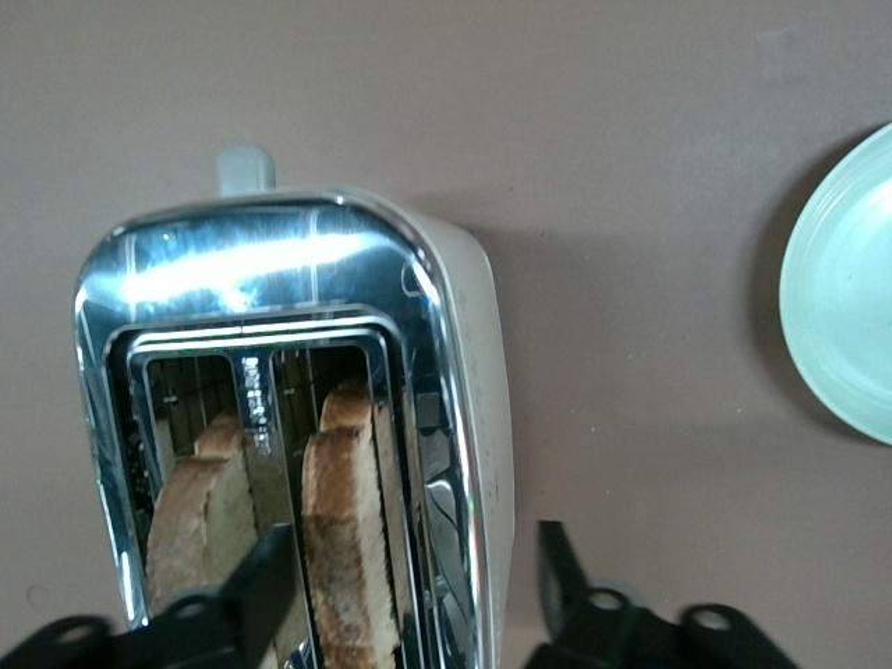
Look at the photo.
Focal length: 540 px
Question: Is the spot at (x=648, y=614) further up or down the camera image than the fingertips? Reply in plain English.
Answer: In the camera image, the spot at (x=648, y=614) appears further down.

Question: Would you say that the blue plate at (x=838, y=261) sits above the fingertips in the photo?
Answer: Yes.

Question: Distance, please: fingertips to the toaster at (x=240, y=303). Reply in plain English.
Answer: Straight-line range from the fingertips to the toaster at (x=240, y=303): 4 in.

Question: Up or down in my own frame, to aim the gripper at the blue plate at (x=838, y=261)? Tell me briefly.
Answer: You'd move up.

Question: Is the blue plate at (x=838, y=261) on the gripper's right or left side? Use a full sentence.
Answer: To center on the blue plate at (x=838, y=261), the arm must translate right.

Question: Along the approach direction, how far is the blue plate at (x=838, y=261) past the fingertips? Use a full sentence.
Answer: Along the tool axis, the blue plate at (x=838, y=261) sits beyond the tool tip by 6 in.

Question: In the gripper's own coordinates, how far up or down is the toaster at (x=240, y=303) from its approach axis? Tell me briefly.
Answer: Go 3 in up.

